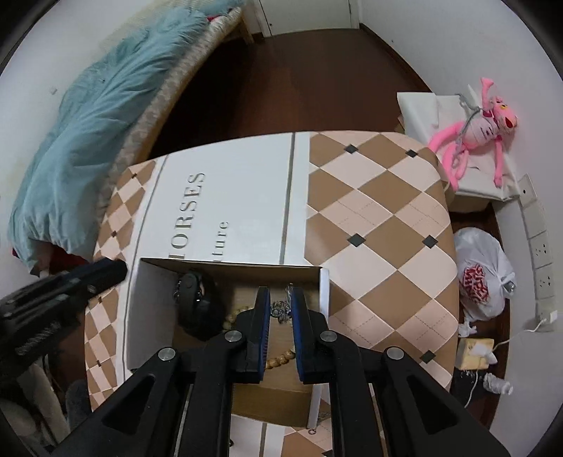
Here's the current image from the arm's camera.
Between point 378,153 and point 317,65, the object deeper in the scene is point 317,65.
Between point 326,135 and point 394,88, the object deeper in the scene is point 394,88.
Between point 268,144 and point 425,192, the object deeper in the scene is point 268,144.
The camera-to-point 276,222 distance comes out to 24.0 cm.
